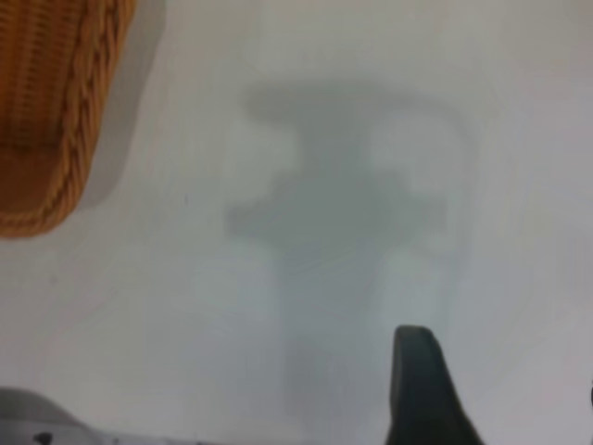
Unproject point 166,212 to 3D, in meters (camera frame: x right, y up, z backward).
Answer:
(-0.086, 0.010, -0.389)

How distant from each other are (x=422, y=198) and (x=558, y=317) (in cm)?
14.7

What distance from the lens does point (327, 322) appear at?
1.375 ft

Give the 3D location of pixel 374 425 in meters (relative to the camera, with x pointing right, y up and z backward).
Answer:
(0.065, -0.153, -0.439)

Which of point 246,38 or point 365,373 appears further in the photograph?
point 365,373

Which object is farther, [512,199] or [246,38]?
[512,199]

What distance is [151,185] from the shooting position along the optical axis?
38.5 cm

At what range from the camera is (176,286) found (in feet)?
1.312

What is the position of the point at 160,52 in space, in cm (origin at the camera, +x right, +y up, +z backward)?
(-8.5, 11.4, -36.9)

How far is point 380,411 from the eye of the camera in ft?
1.437

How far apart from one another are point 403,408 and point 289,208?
1.019 feet

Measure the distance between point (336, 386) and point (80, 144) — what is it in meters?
0.258

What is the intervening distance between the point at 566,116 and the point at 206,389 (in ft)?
1.081

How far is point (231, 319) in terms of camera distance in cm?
40.9

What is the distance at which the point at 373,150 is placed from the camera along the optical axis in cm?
39.9

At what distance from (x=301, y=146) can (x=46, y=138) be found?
0.164 meters

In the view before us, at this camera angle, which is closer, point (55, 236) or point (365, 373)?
point (55, 236)

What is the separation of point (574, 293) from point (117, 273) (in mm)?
343

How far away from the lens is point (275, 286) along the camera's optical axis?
1.342 ft

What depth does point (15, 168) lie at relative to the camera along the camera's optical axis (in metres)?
0.344

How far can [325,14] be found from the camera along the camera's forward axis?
377mm
